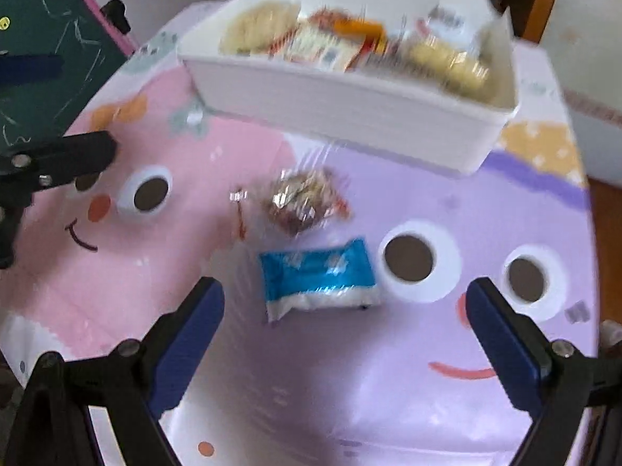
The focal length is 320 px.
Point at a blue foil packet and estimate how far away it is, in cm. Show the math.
Pixel: (336, 278)
Edge pixels: (265, 287), (372, 271)
Apparent size = √((372 - 265)² + (287 - 271)²) = 108 px
True size ≈ 7.6 cm
Distance from the camera = focal length · true size / apparent size = 320 · 7.6 / 108 = 22.5 cm
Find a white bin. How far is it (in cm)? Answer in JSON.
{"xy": [438, 128], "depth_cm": 23.6}
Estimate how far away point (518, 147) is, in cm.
30.1
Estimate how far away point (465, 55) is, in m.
0.285
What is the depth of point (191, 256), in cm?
24.0
